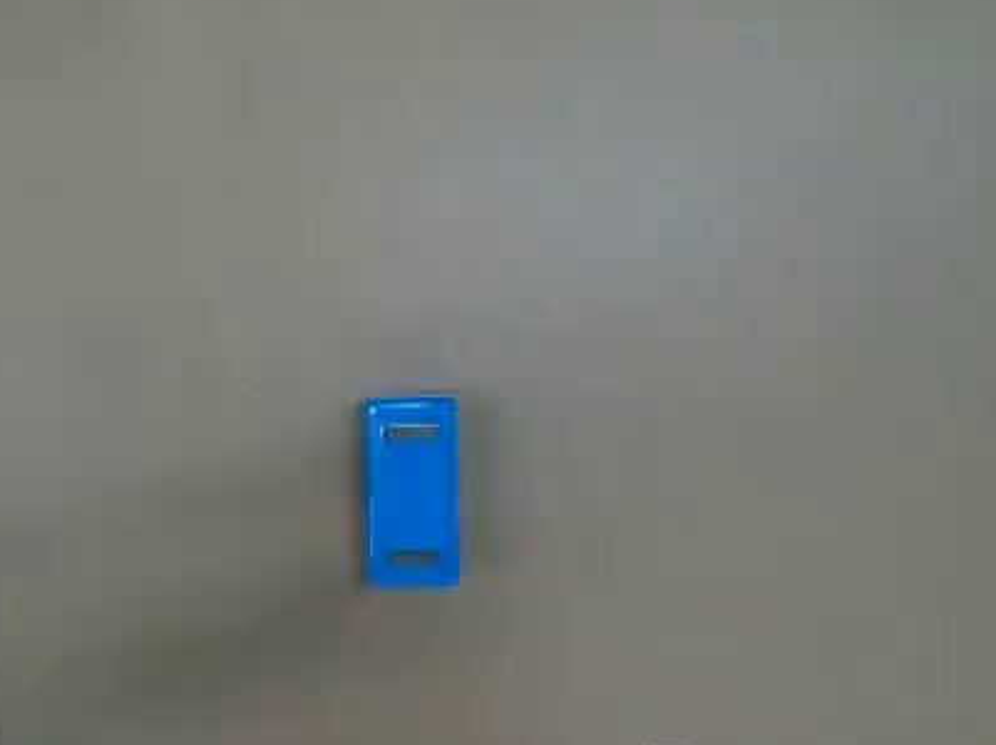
the eraser at pixel (413, 487) range from camera - 21.3 inches.
the eraser at pixel (413, 487) end-to-end length - 4.2 inches.
